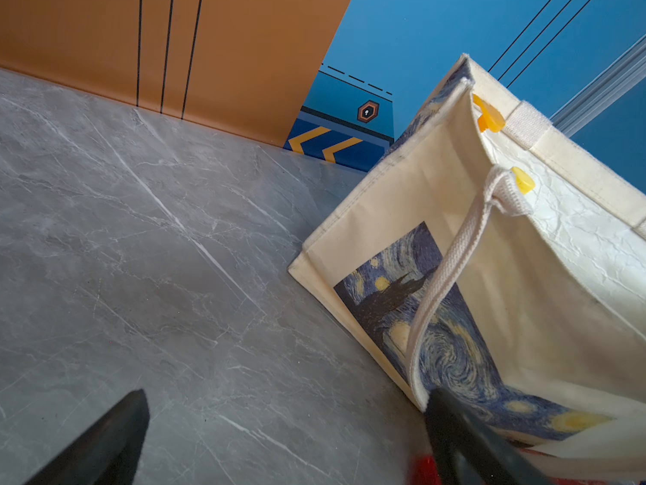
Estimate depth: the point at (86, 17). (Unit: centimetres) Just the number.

35.8

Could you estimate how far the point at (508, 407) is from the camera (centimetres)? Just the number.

25.4

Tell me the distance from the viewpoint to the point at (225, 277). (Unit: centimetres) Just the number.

35.1

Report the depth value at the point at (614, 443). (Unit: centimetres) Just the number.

23.5

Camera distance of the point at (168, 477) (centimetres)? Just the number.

22.5

